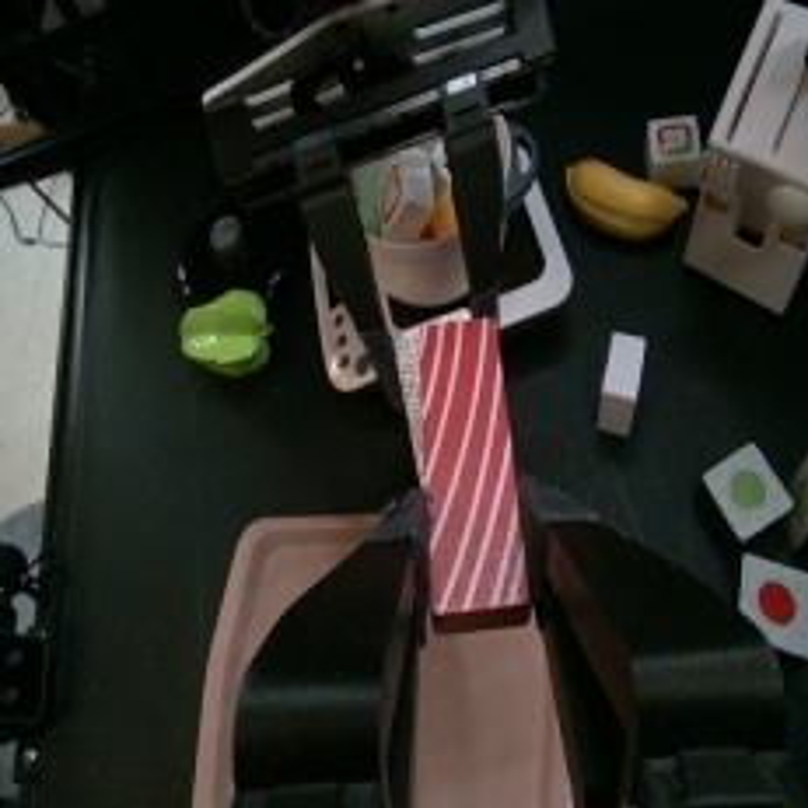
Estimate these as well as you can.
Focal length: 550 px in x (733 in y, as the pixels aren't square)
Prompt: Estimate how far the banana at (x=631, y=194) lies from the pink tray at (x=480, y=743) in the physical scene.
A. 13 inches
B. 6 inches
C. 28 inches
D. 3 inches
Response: A

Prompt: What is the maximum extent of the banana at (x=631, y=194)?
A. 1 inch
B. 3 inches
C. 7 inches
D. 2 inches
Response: B

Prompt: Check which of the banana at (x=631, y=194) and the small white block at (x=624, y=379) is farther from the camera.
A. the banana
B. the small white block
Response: A

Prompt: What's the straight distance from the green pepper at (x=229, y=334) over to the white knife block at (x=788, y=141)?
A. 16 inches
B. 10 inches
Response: A

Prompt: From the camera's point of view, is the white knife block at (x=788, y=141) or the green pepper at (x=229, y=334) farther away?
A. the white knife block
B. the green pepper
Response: B

